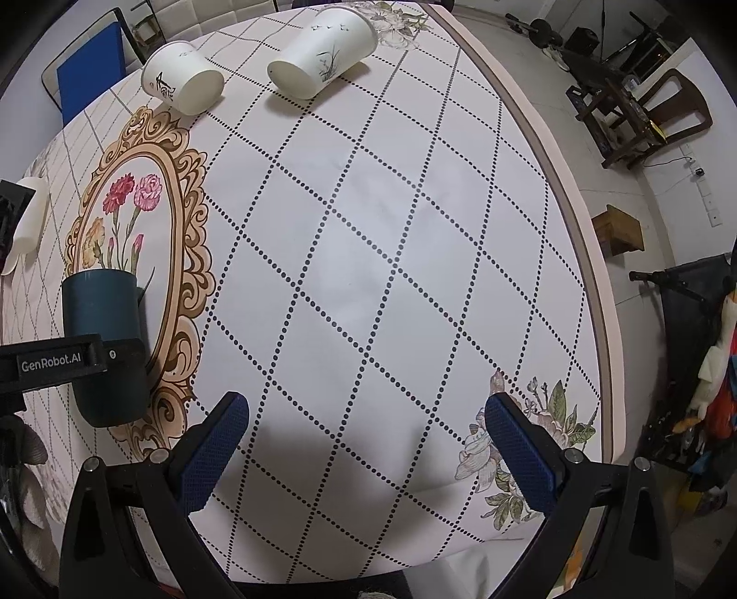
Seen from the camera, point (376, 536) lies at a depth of 19.1cm.
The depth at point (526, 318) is 21.8cm.
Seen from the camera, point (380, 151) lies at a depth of 22.2cm.
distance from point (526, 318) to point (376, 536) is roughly 23.5cm
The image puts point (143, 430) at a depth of 18.5cm.
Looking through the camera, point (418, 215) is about 21.9cm away.
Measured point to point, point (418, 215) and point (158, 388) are 27.0cm apart.
